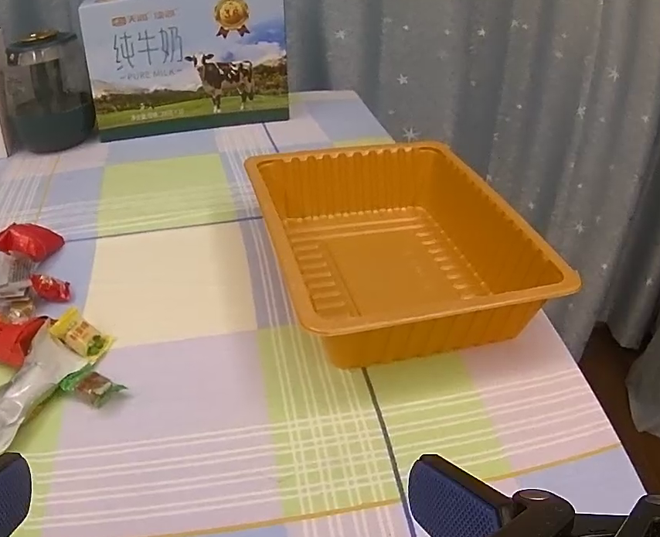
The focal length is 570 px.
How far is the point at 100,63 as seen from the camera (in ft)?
2.32

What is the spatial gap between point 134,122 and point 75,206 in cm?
20.5

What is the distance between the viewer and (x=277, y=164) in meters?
0.56

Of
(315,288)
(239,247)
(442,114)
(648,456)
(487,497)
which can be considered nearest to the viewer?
(487,497)

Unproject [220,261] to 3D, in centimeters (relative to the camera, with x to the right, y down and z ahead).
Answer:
(-10.1, -0.7, 53.1)

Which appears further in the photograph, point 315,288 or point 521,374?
point 315,288

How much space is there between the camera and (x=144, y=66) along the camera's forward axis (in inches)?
28.62

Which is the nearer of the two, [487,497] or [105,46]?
[487,497]

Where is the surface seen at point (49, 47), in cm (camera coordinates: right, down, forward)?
(-36.2, -30.8, 67.7)

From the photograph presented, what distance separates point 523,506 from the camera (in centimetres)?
8.9

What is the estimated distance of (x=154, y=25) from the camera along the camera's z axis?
702 mm

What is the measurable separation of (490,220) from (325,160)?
6.90 inches

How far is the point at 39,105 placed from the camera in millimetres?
712

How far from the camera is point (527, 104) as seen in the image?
118.8cm

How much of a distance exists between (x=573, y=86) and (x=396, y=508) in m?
1.09

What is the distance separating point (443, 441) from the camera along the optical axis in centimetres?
36.7

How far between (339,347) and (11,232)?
0.35 m

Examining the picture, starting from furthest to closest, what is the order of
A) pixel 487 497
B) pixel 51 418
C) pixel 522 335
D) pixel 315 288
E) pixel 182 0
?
pixel 182 0 > pixel 315 288 > pixel 522 335 > pixel 51 418 > pixel 487 497

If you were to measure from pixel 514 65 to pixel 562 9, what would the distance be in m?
0.17

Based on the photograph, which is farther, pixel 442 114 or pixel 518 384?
pixel 442 114

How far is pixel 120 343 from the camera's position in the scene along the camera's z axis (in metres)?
0.43

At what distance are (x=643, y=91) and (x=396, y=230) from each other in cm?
84.5

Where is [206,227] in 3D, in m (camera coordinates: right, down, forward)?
(-0.124, -0.043, 0.580)
